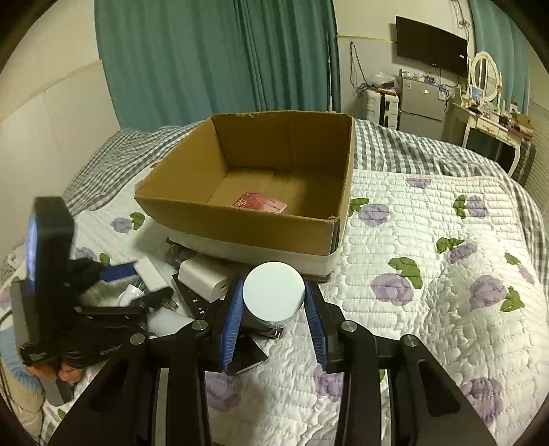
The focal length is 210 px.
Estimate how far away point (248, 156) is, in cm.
33.5
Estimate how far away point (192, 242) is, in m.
0.223
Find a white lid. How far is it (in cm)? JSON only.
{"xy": [273, 292], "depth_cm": 10.9}
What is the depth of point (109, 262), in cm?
24.0
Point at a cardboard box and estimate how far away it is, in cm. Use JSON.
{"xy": [240, 223], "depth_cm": 16.3}
